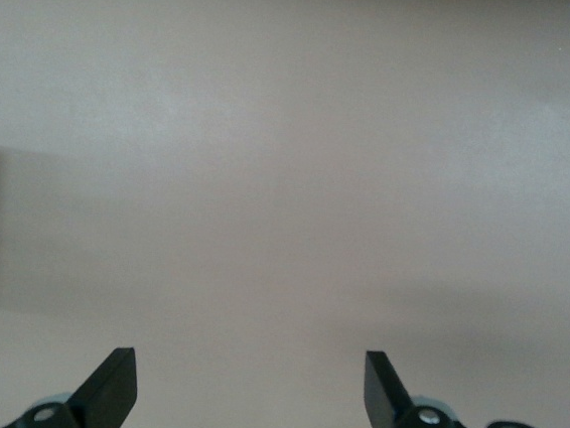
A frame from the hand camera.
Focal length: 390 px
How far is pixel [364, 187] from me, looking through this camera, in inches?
Roughly 22.2 in

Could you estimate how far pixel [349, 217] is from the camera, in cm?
Roughly 56.7 cm

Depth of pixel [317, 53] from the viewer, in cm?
Roughly 55.0 cm

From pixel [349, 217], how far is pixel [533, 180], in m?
Roughly 0.263 m

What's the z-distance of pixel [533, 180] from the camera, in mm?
Roughly 552 mm

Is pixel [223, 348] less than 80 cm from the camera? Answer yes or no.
Yes

